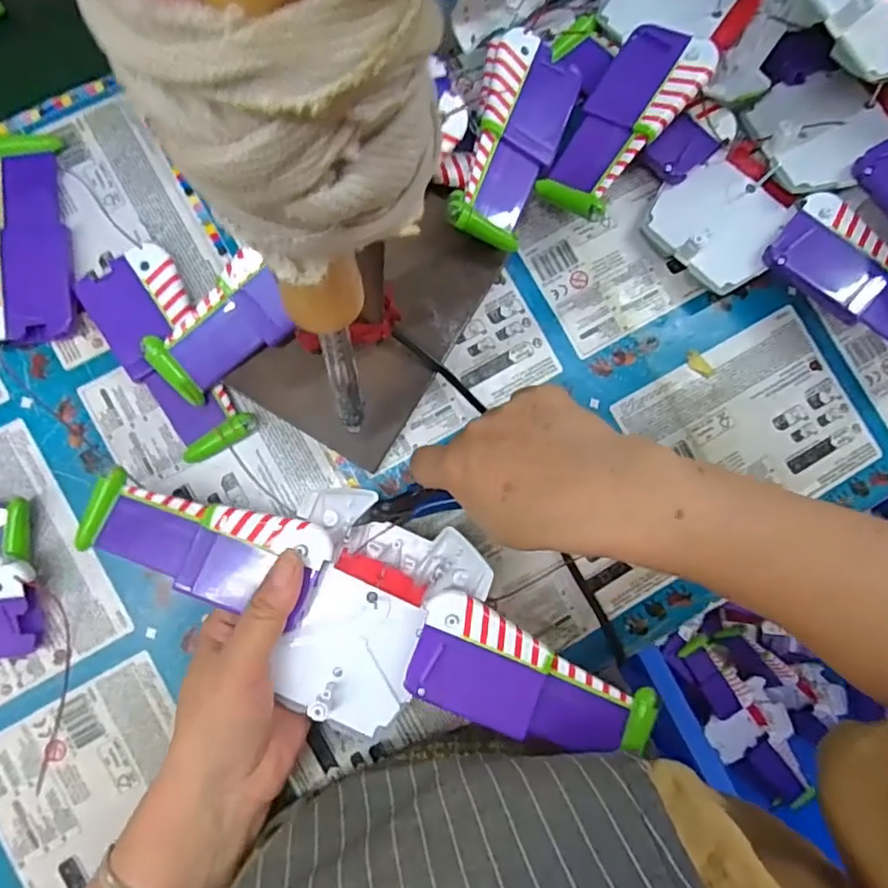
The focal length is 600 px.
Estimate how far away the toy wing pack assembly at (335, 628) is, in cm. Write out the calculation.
Endpoints: (94, 489), (646, 746)
Real size ≈ 31.2 cm
Size in pixels = √((646 − 94)² + (746 − 489)²) = 609 px
Depth = focal length × real size / size in pixels = 600 × 31.2 / 609 = 30.7 cm
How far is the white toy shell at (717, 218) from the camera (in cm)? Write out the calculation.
Endpoints: (660, 187), (765, 271)
Real size ≈ 8.1 cm
Size in pixels = √((765 − 660)² + (271 − 187)²) = 134 px
Depth = focal length × real size / size in pixels = 600 × 8.1 / 134 = 36.3 cm
